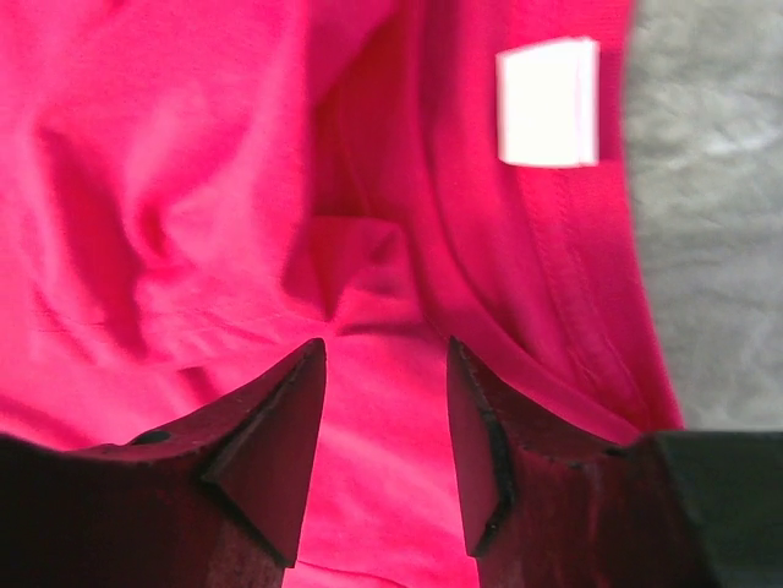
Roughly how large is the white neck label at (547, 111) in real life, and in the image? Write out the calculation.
Physical size ≈ 2.7 cm
Opposite edges: (547, 42), (547, 167)
Apparent size = 167 - 42 = 125 px
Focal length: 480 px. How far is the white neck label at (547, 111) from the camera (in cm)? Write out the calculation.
Distance from the camera = focal length · physical size / apparent size = 480 · 2.7 / 125 = 10.4 cm
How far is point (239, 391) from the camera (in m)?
0.101
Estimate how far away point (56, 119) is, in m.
0.159
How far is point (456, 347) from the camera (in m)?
0.134
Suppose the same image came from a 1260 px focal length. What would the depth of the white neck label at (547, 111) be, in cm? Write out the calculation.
Distance from the camera = focal length · physical size / apparent size = 1260 · 2.7 / 125 = 27.2 cm
